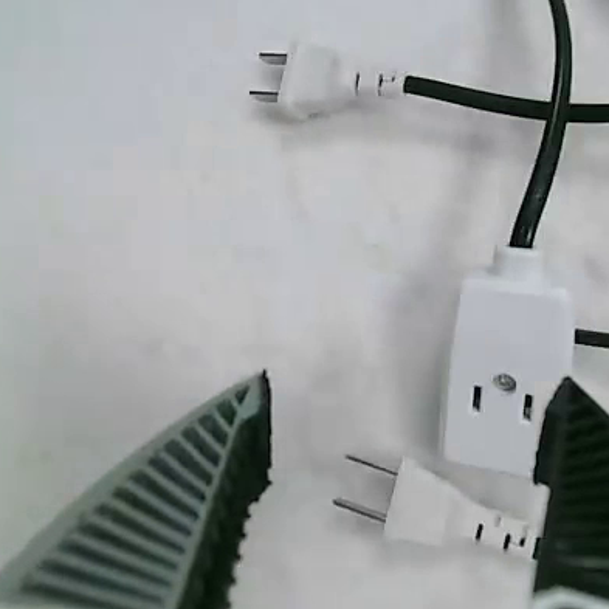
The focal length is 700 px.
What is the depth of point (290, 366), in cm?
19.1
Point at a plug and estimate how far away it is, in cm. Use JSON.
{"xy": [319, 82], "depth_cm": 19.0}
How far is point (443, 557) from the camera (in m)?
0.177
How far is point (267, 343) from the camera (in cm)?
19.3
